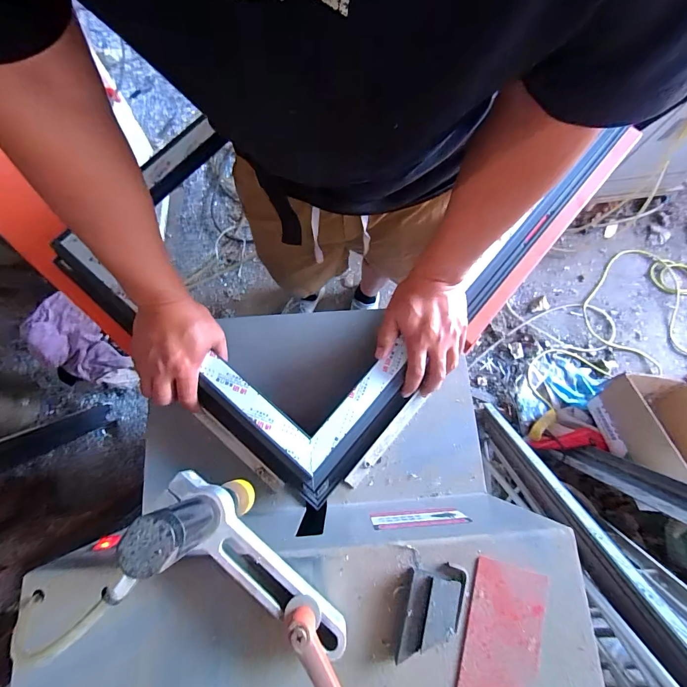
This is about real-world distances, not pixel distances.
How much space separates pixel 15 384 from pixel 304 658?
151.1 cm

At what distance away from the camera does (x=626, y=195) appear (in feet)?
4.442

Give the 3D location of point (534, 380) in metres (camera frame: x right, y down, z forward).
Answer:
(0.701, 0.135, 1.345)

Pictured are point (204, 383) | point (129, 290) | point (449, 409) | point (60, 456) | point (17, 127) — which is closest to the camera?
point (17, 127)

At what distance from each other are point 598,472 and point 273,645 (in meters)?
1.112

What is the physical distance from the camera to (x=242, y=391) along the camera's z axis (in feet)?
1.654

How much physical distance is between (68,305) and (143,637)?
1.056m

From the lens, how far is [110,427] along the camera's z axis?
129.4 centimetres

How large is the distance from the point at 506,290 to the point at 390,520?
414 millimetres

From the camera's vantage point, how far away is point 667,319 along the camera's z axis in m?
1.413

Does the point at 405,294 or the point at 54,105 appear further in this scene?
the point at 405,294

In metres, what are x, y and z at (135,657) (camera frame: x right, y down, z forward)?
(-0.183, 0.276, 0.322)

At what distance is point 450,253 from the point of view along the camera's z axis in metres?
0.454

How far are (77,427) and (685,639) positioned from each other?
159.8 cm

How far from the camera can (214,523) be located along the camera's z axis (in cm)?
31.5

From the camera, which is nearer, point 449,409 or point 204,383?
point 204,383

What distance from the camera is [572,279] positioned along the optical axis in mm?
1477

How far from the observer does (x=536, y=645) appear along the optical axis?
0.320m

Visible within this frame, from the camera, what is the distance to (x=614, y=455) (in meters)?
1.116

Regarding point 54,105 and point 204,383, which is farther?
point 204,383

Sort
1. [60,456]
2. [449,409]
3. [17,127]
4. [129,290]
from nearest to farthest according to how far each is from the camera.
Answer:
[17,127] → [129,290] → [449,409] → [60,456]

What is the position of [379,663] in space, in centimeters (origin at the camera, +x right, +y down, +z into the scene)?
(3.1, 27.4, 31.5)

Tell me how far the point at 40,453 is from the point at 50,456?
160 mm
